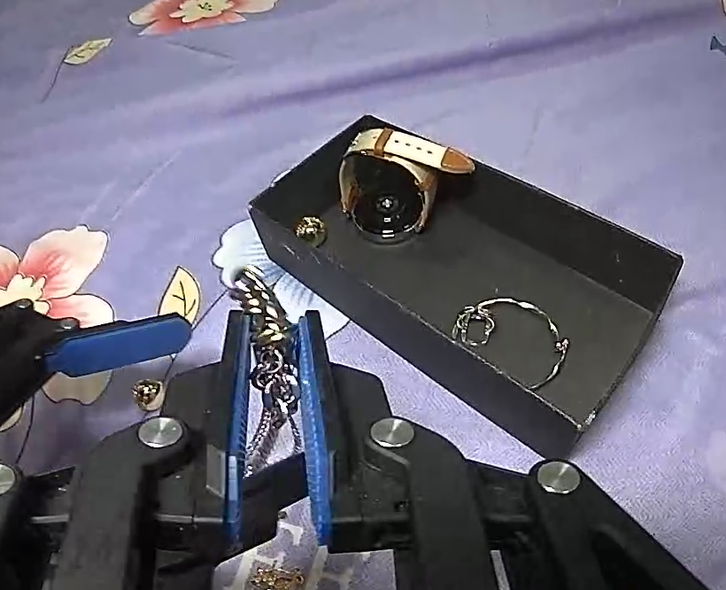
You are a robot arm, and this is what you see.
In three-dimensional space, how far apart are pixel (559, 553) and pixel (691, 249)?
[A] 7 inches [B] 10 inches
[B] 10 inches
Would pixel (5, 35) be farther from the viewpoint than pixel (567, 265)?
[A] Yes [B] No
[A] Yes
As seen in the photo, which lies farther from the camera: pixel (279, 73) or pixel (440, 250)?
[A] pixel (279, 73) [B] pixel (440, 250)
[A] pixel (279, 73)
Depth check: is pixel (691, 249) in front of pixel (559, 553) from the camera's point of view?
[A] Yes [B] No
[B] No
How far is it from pixel (567, 265) over to pixel (19, 87)?
[A] 20 inches [B] 11 inches
[A] 20 inches
